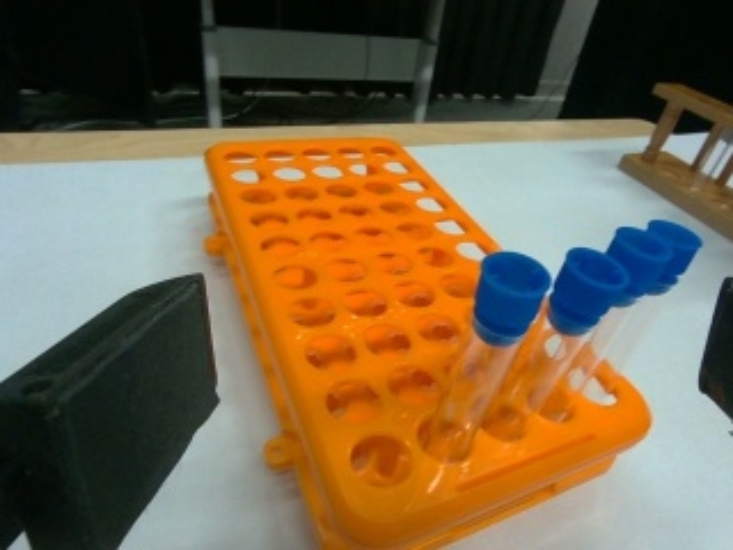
range to the orange rack seen at (326, 230) (inches): 10
range to the tubes seen at (566, 333) (inches): 5
range to the surface at (605, 342) (inches): 6
range to the surface at (280, 370) (inches): 7
range to the surface at (321, 42) (inches): 66
